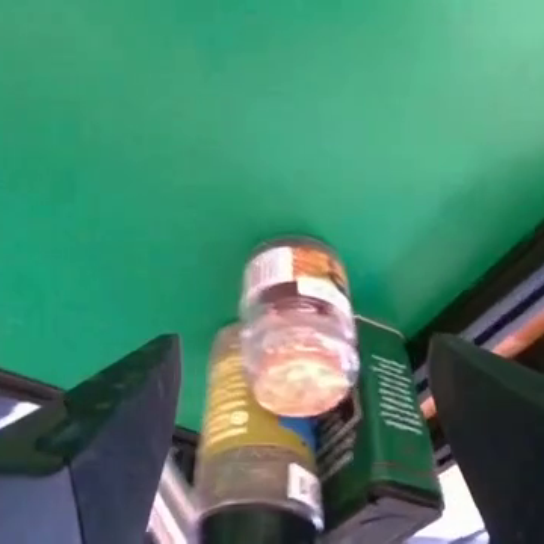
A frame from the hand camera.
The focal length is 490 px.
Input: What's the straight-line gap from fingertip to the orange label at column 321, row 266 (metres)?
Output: 0.074 metres, roughly.
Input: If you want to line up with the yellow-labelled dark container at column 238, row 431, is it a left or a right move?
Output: Left, as far as I can tell.
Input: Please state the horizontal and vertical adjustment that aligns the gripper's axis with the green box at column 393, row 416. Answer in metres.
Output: Move the gripper 0.035 metres right and 0.055 metres down.
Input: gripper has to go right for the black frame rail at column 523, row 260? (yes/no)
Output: Yes.
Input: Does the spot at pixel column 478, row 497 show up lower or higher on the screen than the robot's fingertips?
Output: The spot at pixel column 478, row 497 is lower in the shot.
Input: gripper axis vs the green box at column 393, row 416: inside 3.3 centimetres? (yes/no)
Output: No.
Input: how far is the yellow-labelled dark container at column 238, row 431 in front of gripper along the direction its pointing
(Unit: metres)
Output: 0.046 metres ahead.
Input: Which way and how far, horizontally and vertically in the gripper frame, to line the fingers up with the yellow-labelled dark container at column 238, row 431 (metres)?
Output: Go 0.021 metres left and 0.057 metres down.
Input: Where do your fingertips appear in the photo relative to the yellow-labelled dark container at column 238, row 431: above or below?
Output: In the photo, the fingertips are above the yellow-labelled dark container at column 238, row 431.
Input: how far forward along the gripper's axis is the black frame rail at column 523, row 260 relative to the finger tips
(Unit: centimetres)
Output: Around 8.4 centimetres forward.
